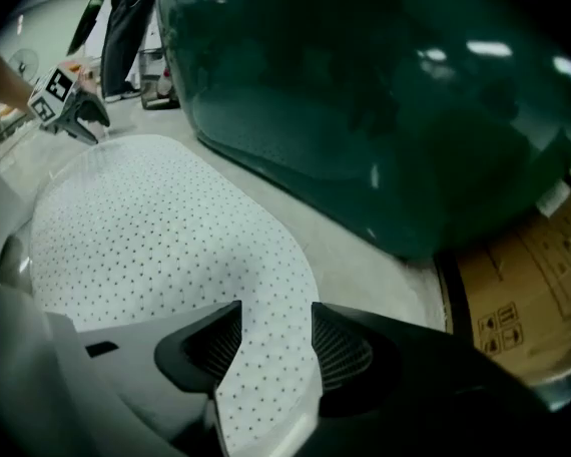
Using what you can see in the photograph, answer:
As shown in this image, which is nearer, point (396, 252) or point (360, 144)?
point (360, 144)

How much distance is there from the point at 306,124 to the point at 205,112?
9.58 inches

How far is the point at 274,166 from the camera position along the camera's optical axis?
11.89 inches

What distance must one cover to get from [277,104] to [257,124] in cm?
5.7

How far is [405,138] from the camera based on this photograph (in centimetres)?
16.5

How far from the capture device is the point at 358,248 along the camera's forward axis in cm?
29.0

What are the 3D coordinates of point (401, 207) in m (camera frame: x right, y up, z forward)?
(0.209, 0.037, 0.239)

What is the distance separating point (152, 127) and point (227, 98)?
13.24 inches

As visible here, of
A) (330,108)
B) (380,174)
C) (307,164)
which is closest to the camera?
(330,108)

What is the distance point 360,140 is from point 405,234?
0.685 feet

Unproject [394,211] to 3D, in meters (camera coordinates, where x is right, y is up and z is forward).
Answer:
(0.203, 0.031, 0.252)

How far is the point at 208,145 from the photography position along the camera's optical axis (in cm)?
34.0

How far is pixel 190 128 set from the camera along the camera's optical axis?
0.38 m

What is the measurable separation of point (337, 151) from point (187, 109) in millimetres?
384

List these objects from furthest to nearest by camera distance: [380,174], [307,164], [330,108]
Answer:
[307,164] → [380,174] → [330,108]

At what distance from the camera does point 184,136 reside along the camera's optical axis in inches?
13.35

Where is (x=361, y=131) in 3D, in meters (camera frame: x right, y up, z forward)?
(0.111, 0.140, 0.189)

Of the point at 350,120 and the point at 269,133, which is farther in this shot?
the point at 269,133

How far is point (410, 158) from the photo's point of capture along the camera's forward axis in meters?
0.18

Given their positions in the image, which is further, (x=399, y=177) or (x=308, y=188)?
(x=308, y=188)

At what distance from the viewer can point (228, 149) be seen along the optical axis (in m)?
0.32

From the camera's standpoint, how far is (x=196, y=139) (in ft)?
1.14

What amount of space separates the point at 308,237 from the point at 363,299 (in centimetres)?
13.9
